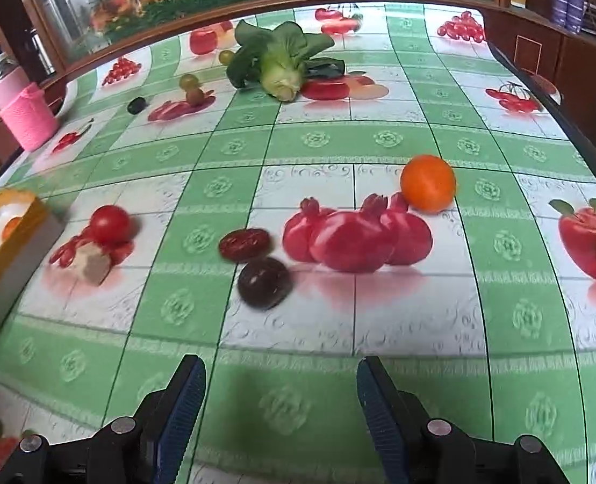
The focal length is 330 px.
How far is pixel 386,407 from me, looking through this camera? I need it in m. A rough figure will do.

Approximately 0.08 m

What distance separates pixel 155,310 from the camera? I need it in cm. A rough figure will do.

Approximately 18 cm

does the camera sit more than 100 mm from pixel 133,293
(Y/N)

Y

